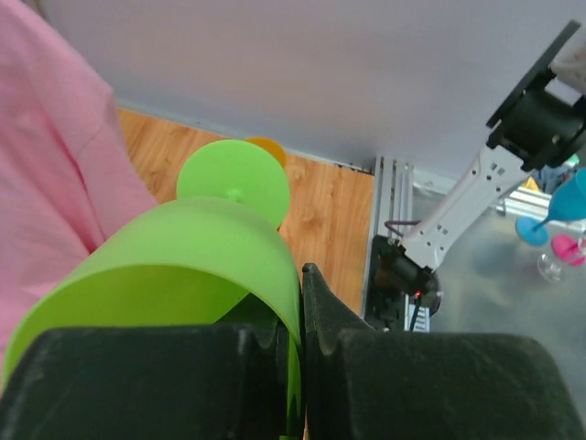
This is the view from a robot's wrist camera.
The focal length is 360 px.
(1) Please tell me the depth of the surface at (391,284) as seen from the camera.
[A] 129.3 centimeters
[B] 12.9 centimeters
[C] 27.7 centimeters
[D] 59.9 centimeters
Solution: [D] 59.9 centimeters
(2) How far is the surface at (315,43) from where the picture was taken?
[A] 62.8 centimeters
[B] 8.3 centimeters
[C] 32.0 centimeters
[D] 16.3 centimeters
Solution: [A] 62.8 centimeters
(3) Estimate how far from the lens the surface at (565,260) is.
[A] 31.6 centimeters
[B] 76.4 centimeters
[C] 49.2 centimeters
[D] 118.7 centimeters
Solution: [B] 76.4 centimeters
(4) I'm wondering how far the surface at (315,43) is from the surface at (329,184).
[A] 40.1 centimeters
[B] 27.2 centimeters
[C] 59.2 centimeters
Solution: [B] 27.2 centimeters
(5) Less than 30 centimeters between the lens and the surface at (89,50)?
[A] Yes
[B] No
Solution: [B] No
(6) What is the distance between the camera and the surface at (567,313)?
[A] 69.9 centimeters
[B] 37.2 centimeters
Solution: [A] 69.9 centimeters
